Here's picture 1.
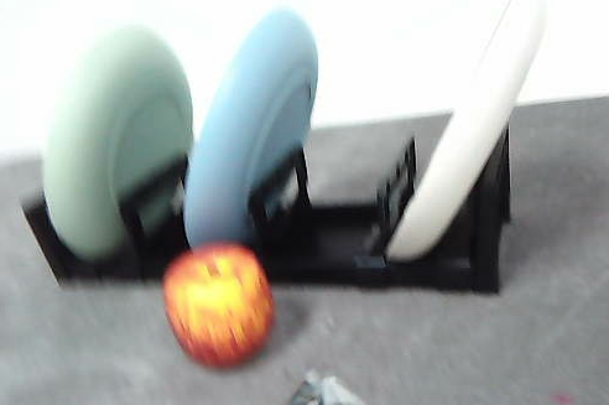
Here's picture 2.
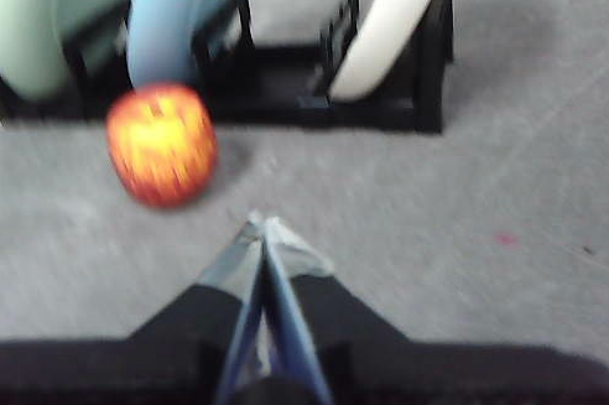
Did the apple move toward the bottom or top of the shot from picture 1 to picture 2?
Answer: top
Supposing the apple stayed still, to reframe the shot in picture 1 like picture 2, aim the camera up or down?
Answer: down
